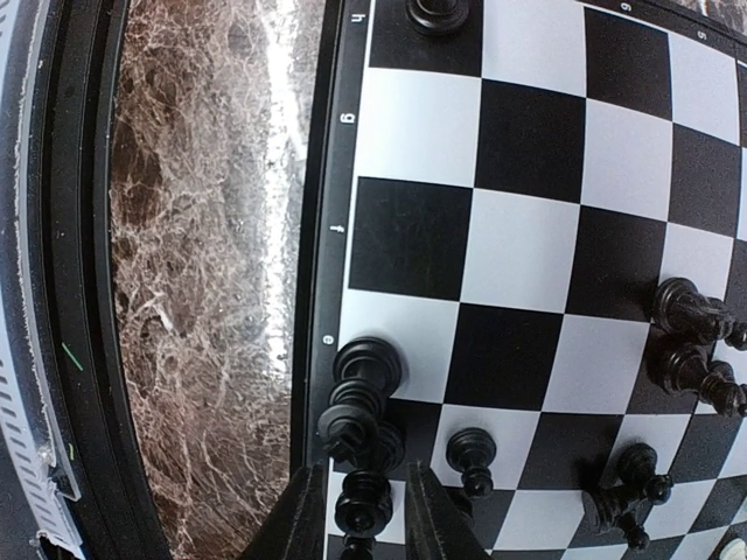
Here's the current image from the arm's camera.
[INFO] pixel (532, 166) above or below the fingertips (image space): Above
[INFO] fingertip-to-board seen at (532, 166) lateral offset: Right 46 mm
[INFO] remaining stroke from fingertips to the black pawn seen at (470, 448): 14 mm
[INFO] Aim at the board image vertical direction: Up
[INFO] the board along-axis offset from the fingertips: 41 mm
